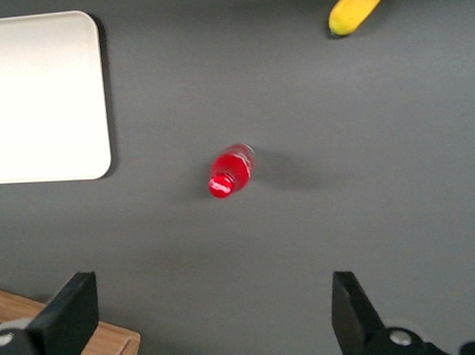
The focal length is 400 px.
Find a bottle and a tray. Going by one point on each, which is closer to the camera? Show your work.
Bottle: at (232, 167), depth: about 49.0 cm
Tray: at (3, 104), depth: about 65.9 cm
Depths: 49.0 < 65.9
Answer: bottle
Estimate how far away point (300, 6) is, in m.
0.595
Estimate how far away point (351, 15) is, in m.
0.545
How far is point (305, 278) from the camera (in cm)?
64.1
